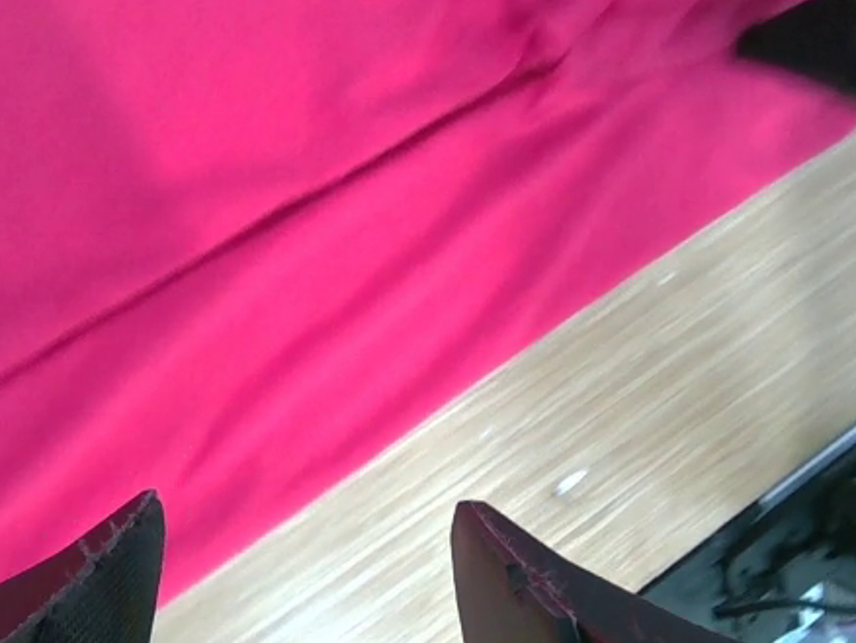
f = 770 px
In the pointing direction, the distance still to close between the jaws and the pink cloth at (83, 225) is 11.5 cm.
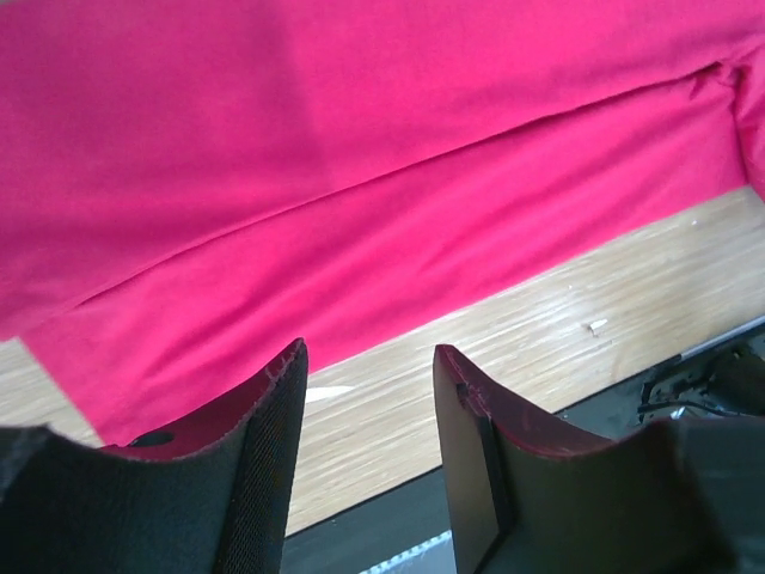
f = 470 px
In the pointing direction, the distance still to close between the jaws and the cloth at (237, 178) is 9.2 cm.
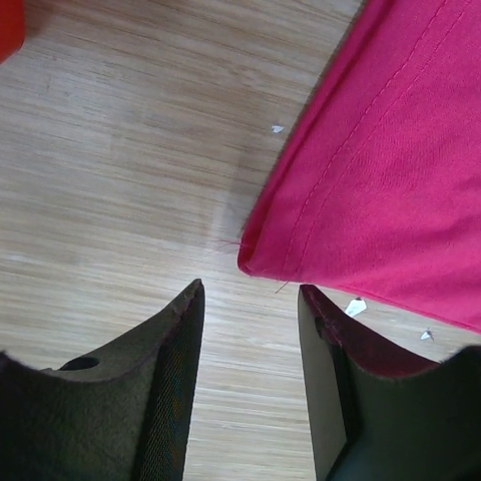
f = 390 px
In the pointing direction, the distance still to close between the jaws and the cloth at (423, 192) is 2.5 cm.
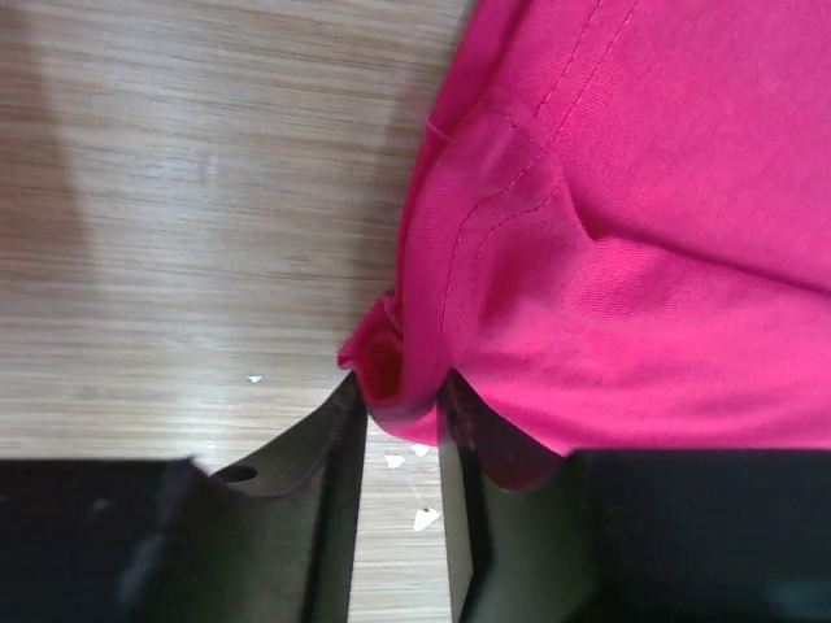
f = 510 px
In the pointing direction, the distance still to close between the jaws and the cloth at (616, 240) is 1.3 cm.
